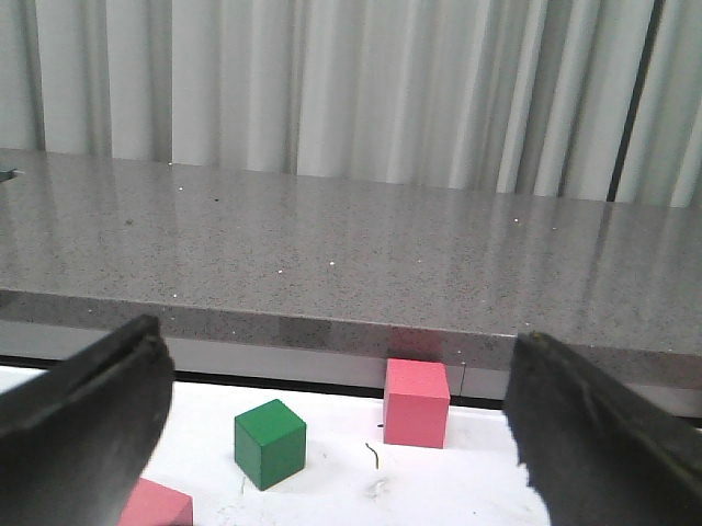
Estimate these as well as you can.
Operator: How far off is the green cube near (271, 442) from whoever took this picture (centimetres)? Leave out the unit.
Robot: 46.3
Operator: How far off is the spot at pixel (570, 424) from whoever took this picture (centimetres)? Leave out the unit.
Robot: 8.6
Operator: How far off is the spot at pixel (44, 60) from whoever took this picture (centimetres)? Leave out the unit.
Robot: 112.2
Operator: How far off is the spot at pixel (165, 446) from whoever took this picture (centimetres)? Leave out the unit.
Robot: 51.7
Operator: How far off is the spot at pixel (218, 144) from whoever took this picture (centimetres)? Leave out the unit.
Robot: 118.9
